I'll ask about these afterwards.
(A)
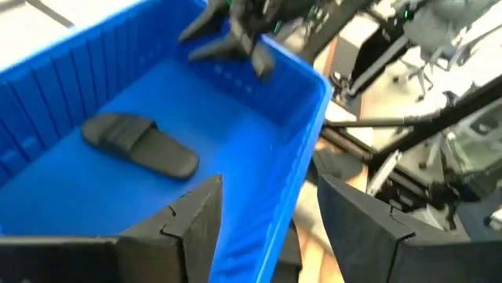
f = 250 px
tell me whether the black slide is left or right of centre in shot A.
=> left
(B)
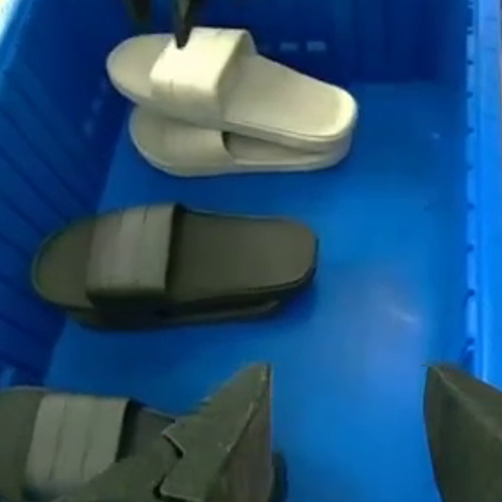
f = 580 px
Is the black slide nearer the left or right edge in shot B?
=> left
